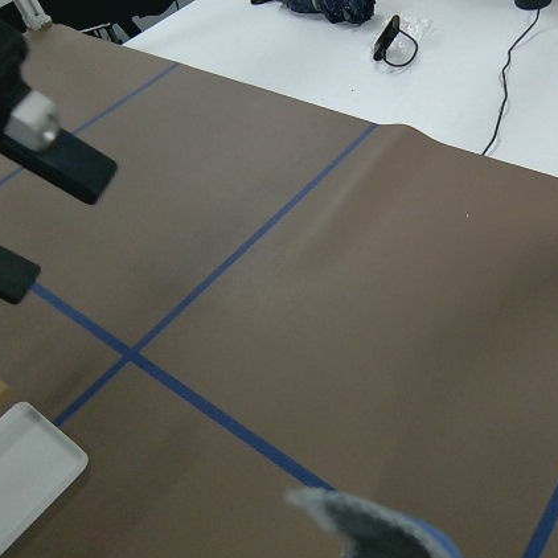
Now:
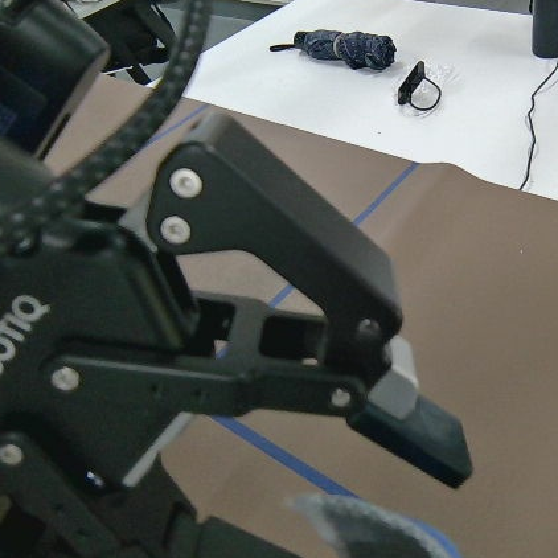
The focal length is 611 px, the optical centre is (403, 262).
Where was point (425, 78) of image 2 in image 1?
[401, 32]
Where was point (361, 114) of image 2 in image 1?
[336, 71]
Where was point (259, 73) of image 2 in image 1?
[239, 28]
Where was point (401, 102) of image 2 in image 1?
[376, 58]
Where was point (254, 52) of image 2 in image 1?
[235, 6]
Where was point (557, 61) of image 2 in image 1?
[537, 13]
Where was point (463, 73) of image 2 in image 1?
[442, 26]
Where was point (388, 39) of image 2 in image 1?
out of view
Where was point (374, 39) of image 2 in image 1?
out of view
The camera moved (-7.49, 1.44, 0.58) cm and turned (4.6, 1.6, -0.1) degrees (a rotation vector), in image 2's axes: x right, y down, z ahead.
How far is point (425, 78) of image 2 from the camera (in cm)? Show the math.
Match in image 1: (401, 32)
Lens distortion: small
Corrected for the turn = (401, 32) rotated by (-4.6, -1.6, 0.1) degrees = (385, 86)
Disparity in x = 385 − 425 = -40 px
Pixels from centre = 385 − 403 = -18 px
Depth = (focal length × move right − pixels from centre × move ahead) ÷ disparity = (611 × (-7.49) − (-18) × 0.58) ÷ (-40) = (-4576.39 − (-10.44)) ÷ (-40) = -4565.95 ÷ (-40) = 114.1 cm
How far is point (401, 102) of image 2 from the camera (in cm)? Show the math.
Match in image 1: (376, 58)
Lens distortion: small
Corrected for the turn = (376, 58) rotated by (-4.6, -1.6, 0.1) degrees = (360, 111)
Disparity in x = 360 − 401 = -41 px
Pixels from centre = 360 − 403 = -43 px
Depth = (focal length × move right − pixels from centre × move ahead) ÷ disparity = (611 × (-7.49) − (-43) × 0.58) ÷ (-41) = (-4576.39 − (-24.94)) ÷ (-41) = -4551.45 ÷ (-41) = 111.0 cm
